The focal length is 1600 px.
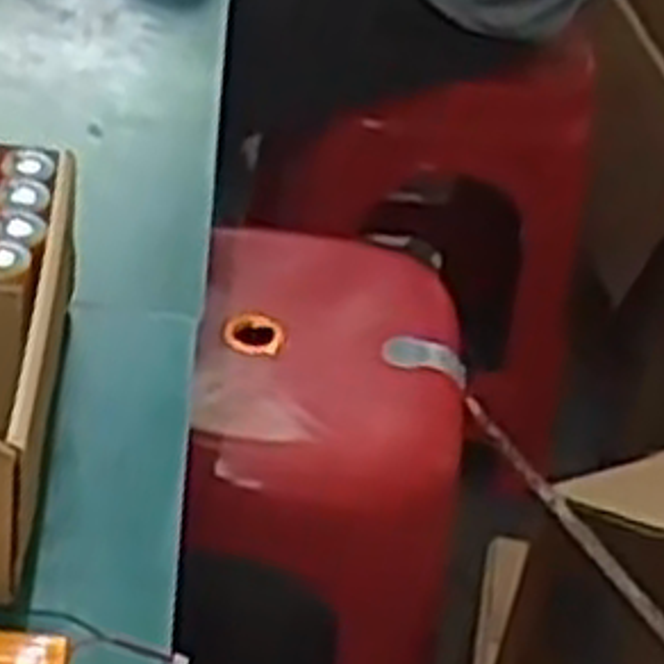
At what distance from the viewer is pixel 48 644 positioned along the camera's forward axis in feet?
1.593

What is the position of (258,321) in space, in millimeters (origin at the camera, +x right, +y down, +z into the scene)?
(-54, -7, 1174)

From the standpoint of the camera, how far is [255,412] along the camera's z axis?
1.115 metres

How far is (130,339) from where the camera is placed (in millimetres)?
660

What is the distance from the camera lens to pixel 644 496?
38.62 inches

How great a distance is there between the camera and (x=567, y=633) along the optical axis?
1.052 meters

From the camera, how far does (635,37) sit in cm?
180.7

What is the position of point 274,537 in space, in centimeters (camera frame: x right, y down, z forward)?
(-4.0, 14.5, 111.9)

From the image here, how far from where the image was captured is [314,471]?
111.2cm

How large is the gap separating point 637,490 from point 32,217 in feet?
1.686

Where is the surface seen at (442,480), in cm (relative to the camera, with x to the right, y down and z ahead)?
(7.8, 10.6, 114.1)

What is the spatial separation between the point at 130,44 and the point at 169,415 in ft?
1.049

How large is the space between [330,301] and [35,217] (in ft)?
2.087

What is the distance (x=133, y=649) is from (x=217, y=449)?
1.901ft

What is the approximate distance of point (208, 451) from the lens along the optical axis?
1082mm

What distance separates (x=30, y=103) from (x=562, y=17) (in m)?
0.936

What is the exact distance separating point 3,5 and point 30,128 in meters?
0.108

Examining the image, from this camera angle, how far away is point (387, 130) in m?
1.596
